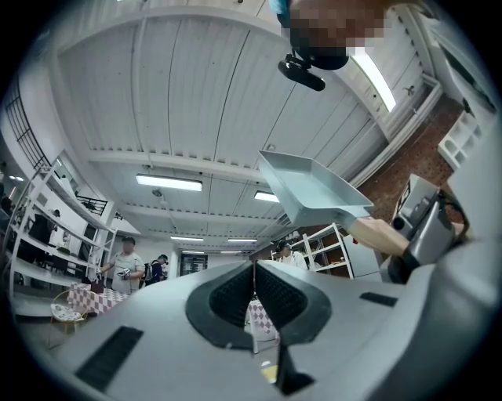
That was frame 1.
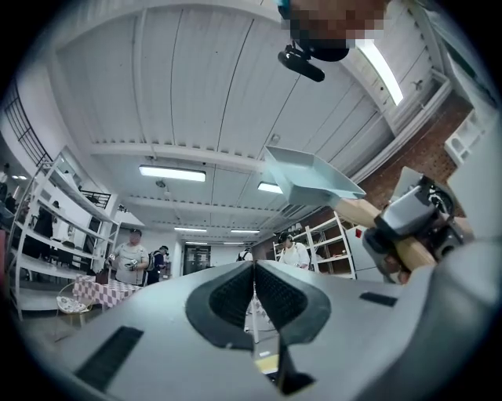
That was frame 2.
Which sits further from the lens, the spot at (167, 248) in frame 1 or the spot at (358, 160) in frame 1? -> the spot at (167, 248) in frame 1
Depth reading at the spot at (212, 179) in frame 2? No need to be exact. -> 255 centimeters
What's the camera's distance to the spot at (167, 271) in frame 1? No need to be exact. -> 423 centimeters
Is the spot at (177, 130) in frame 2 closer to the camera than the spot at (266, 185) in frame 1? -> yep
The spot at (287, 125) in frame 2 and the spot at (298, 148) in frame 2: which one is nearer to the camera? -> the spot at (287, 125) in frame 2
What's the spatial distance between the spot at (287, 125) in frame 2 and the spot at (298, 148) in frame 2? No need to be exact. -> 54 centimeters
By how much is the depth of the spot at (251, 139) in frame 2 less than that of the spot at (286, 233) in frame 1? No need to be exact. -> 307 centimeters
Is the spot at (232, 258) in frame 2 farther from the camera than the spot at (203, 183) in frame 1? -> yep
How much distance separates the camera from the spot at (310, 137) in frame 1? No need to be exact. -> 176 centimeters
